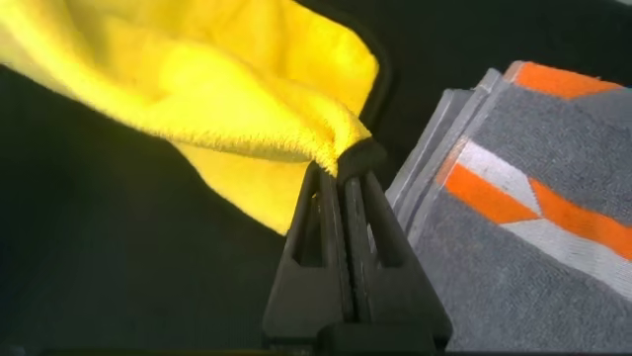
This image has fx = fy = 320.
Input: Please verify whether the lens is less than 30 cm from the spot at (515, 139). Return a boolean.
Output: True
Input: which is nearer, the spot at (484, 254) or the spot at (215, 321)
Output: The spot at (484, 254)
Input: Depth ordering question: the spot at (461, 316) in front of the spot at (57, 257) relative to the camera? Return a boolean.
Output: True
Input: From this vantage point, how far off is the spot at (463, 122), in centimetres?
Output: About 18.8 cm
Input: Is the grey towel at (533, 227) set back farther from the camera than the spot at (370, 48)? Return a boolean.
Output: False
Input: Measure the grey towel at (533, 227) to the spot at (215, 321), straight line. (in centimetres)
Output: About 19.0 cm
